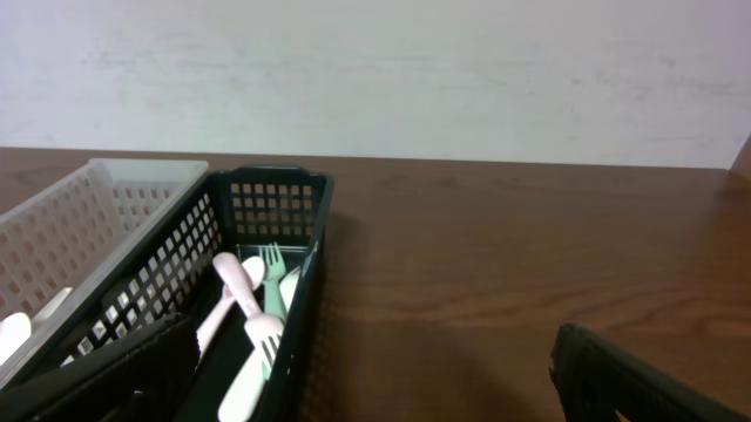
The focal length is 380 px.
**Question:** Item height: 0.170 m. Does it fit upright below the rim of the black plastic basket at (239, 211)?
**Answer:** No

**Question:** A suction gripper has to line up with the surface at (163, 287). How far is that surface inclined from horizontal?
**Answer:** Roughly 88°

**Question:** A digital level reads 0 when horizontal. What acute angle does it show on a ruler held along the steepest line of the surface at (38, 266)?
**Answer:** Roughly 87°

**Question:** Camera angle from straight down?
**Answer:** Roughly 59°

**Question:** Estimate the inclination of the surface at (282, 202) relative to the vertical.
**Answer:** Roughly 2°

